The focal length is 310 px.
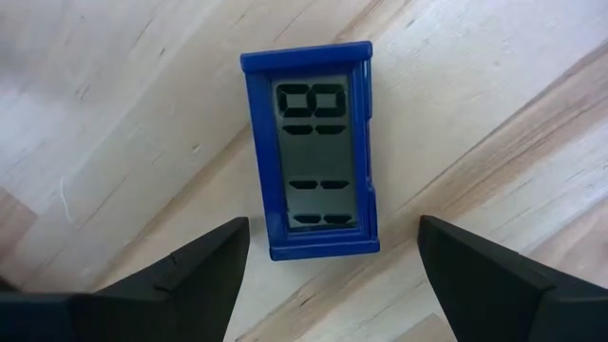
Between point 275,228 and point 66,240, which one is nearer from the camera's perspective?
point 275,228

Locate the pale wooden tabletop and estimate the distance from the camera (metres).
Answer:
(494, 123), 0.096 metres

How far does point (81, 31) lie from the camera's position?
92 mm

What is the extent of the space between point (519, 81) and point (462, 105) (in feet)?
0.06

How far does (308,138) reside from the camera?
8.7 centimetres

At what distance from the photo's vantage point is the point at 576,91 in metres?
0.09

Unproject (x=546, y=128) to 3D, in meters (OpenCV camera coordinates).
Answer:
(0.076, -0.014, 0.096)

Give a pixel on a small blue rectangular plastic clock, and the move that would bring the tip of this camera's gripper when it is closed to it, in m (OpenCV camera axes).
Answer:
[318, 151], offset (-0.007, -0.025, -0.021)

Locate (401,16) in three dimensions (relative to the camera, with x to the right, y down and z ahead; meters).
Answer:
(0.027, -0.045, 0.088)

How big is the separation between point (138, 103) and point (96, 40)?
21mm

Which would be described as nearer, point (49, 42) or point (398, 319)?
point (49, 42)

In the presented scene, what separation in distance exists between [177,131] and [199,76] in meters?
0.02

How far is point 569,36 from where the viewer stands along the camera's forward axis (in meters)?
0.09

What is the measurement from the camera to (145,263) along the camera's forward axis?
11.5cm

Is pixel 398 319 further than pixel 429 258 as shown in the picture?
Yes

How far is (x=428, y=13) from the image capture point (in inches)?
3.45

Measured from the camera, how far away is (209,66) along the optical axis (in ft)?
0.31

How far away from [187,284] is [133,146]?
60mm

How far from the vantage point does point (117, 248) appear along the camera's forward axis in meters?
0.11
